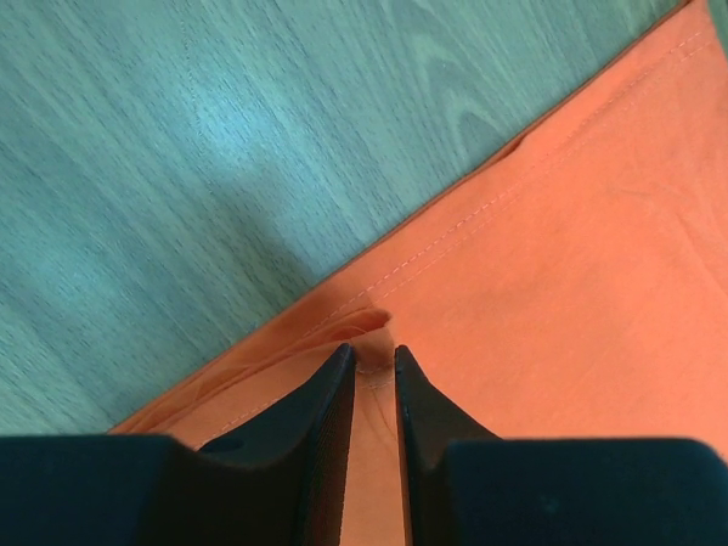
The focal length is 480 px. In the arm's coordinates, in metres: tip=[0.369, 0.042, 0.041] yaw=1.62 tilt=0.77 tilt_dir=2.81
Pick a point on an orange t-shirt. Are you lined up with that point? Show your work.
Orange t-shirt: at (585, 291)
Spot straight below the gripper: (351, 339)
Error right in the image: about 0.103 m
Error up in the image: about 0.012 m
Image right, in the arm's axes = (cos(yaw), sin(yaw)) = (cos(1.62), sin(1.62)) = (-0.049, 0.999)
Image up, in the arm's axes = (-sin(yaw), cos(yaw)) = (-0.999, -0.049)
Move = error right * image right + error up * image up = 0.103 * (-0.049, 0.999) + 0.012 * (-0.999, -0.049) = (-0.017, 0.102) m
Goal = tip + move = (0.369, 0.042) + (-0.017, 0.102) = (0.352, 0.144) m
Length of the move = sqrt((-0.017)^2 + 0.102^2) = 0.103 m
Lined up (within 0.02 m)? 0.103 >= 0.02, so no
